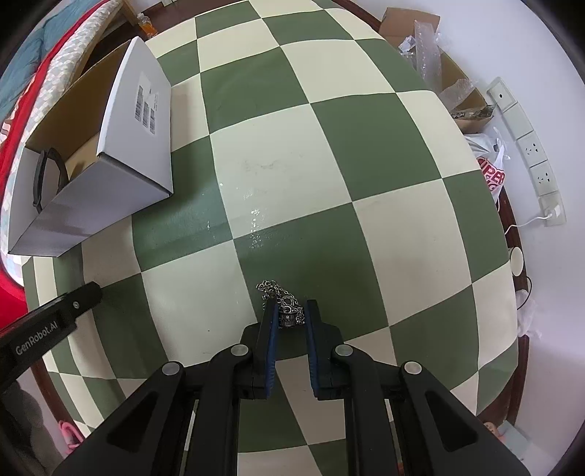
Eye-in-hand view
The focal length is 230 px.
Input: From the viewpoint of this shot, is the surface at (446,144) under 10 inches away? (Y/N)
Output: Y
Input: I need the actual distance from the surface at (221,245) to the surface at (330,119), not the on-screen one. Give it in inches.
Output: 4.4
Input: What's the z-distance of the surface at (221,245) from the camera in inches?
Output: 5.3
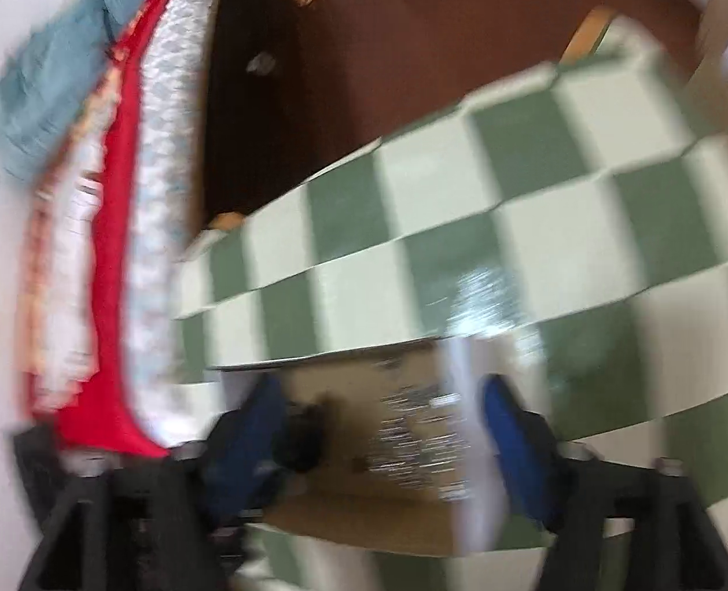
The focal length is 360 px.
Input: From the viewpoint of this shot, is the surface at (315,506) under 16 inches away? (Y/N)
Output: Y
Input: I need the actual distance from the surface at (517,555) to the surface at (427,34), not the on-screen one. Give it in inches.
Output: 41.4
Input: What's the z-distance of the surface at (517,555) from the camera in inches?
Output: 7.2
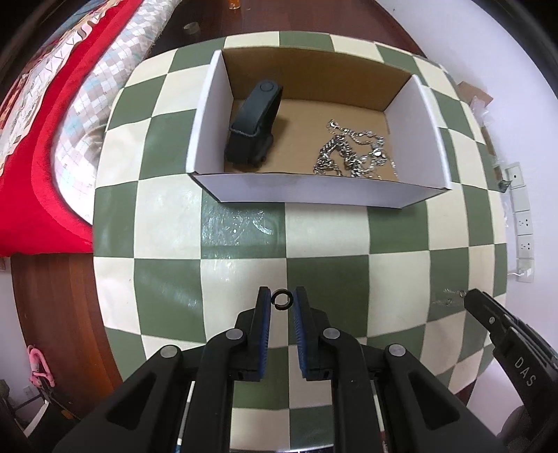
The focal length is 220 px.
Input: From the viewpoint of this shot, is the surface at (416,285) under 4.2 inches away? (Y/N)
Output: N
Input: I need the actual distance from the surface at (146,165) to the surface at (416,285), not the on-screen one. Give it in inches.
Output: 12.1
Input: What's the z-distance of the surface at (146,165) from the camera in inches?
Output: 7.2
